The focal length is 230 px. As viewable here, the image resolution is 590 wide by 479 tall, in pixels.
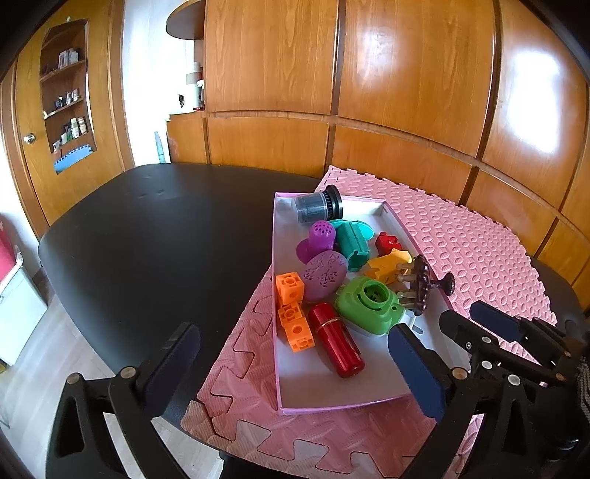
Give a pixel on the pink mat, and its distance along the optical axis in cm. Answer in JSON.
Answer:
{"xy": [479, 243], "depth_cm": 35.1}

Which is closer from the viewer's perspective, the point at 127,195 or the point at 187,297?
the point at 187,297

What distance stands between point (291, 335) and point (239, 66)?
631 mm

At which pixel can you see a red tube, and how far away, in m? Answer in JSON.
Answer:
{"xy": [336, 345], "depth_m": 0.173}

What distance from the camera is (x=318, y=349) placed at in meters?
0.19

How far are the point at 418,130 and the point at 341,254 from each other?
39.6 cm

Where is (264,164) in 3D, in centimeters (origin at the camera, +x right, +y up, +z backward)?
(-8.3, 26.2, -60.3)

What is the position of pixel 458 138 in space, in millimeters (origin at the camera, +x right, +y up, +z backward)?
(387, 279, -373)

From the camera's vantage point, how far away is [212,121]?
1.829 feet

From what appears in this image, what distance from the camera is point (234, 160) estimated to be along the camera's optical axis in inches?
24.52

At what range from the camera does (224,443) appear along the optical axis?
0.12m

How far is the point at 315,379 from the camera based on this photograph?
16.9cm

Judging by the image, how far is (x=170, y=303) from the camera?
246mm

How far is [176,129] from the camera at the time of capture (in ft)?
2.02

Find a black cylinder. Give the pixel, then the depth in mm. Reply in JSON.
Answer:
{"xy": [319, 205], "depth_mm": 300}

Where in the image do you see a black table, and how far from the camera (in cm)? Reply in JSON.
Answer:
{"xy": [155, 240], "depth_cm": 34.3}

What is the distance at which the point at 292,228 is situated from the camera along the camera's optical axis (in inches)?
12.47

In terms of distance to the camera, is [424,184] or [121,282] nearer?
[121,282]

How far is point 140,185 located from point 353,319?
2.191ft

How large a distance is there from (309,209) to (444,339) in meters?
0.23

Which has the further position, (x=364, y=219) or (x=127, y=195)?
(x=127, y=195)
